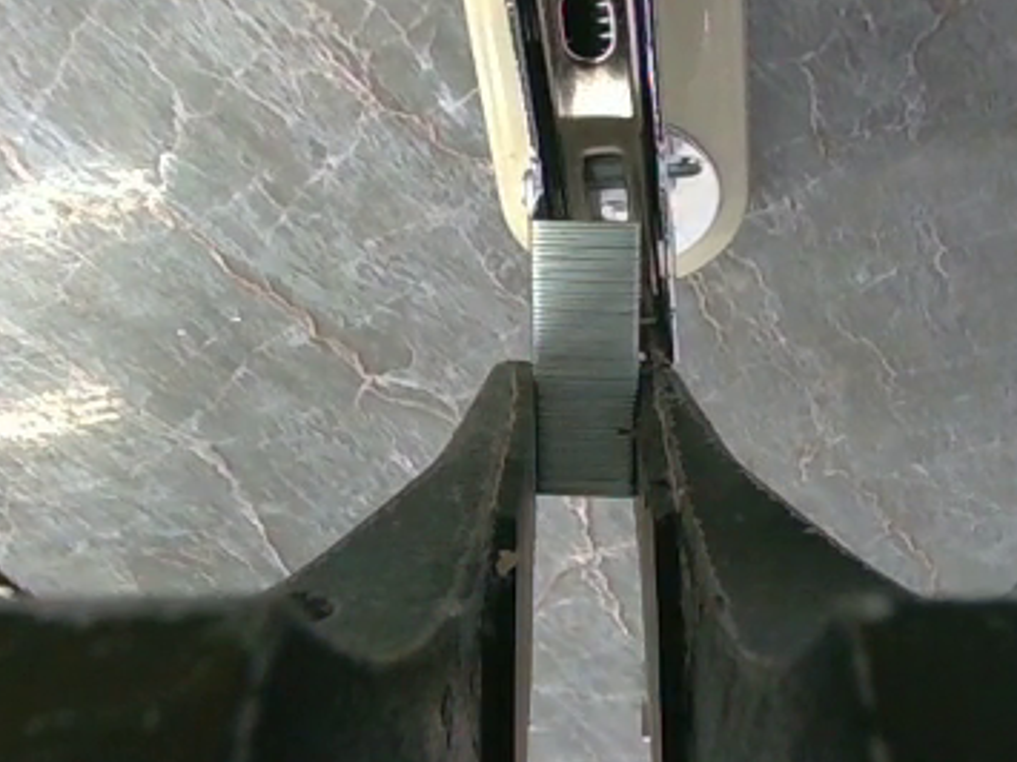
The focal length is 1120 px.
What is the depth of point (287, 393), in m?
0.21
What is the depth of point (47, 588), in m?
0.27
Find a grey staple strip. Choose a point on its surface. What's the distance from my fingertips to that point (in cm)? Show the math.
Where the fingertips would meet: pixel (585, 388), depth ≈ 14.9 cm
Grey staple strip: pixel (585, 262), depth ≈ 13.0 cm
Forward = object depth − fingertip depth = 13.0 − 14.9 = -1.9 cm
Right of the fingertips ≈ 0.0 cm
Down from the fingertips ≈ -1.7 cm
Distance = √(forward² + right² + down²) = √((-1.9)² + 0.0² + (-1.7)²) = 2.5 cm
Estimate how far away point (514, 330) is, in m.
0.20
